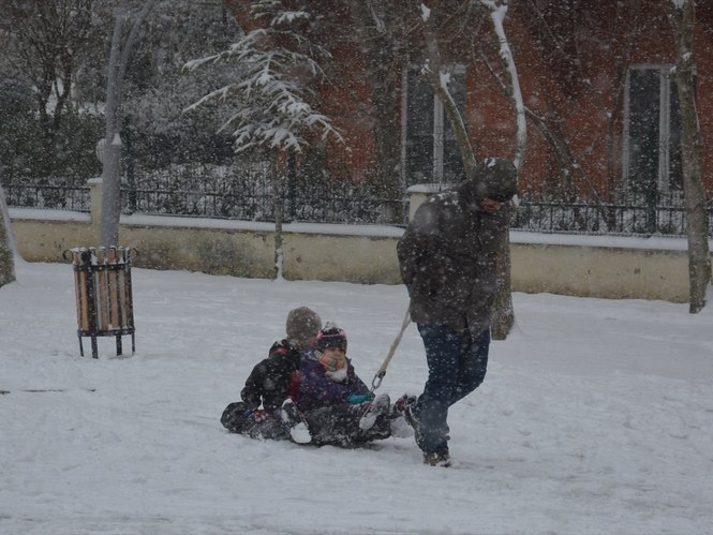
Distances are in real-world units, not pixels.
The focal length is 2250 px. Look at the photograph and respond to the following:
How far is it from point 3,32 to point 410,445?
40131 mm

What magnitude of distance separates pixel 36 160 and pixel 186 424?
28.3 meters

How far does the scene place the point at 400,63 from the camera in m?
40.8

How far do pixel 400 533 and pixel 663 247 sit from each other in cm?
1979

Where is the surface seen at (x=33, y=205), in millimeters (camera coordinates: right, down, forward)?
(-5636, -1086, 39352)

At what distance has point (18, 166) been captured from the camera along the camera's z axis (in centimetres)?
4220

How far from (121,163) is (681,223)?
11169 mm

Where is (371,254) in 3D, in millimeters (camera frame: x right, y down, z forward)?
(222, -190, 33312)

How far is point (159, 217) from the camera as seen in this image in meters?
36.7

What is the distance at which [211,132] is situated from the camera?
45.9m

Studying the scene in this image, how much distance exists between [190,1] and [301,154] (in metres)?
16.0

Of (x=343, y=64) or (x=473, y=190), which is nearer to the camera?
(x=473, y=190)

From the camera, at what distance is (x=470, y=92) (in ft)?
136

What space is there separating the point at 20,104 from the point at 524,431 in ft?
104

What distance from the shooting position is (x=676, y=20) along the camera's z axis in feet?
91.5

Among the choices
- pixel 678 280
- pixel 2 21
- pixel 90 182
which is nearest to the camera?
pixel 678 280

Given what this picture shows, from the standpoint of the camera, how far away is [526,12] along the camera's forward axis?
3990 centimetres

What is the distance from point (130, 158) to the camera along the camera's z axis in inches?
1470

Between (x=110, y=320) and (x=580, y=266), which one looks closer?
(x=110, y=320)

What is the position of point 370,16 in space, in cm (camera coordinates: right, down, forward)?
(24, -437, 3928)

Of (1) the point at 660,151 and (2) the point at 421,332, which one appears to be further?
(1) the point at 660,151

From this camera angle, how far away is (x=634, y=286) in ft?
99.2

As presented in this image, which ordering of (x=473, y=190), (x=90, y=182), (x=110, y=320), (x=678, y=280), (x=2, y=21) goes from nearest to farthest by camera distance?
(x=473, y=190) → (x=110, y=320) → (x=678, y=280) → (x=90, y=182) → (x=2, y=21)
